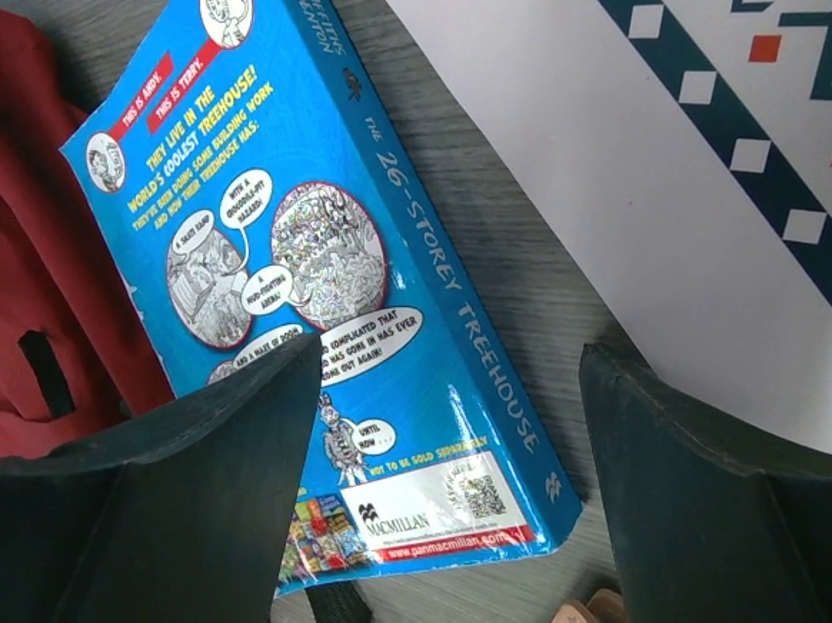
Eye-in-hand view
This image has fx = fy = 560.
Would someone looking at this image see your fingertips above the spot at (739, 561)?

Yes.

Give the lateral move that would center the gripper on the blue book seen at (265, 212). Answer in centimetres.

5.8 cm left.

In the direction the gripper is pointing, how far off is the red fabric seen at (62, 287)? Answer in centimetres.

5.7 cm.

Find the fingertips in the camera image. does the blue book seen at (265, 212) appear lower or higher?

Higher.

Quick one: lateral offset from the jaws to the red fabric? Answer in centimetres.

15.7 cm left.

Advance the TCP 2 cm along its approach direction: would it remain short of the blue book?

Yes.

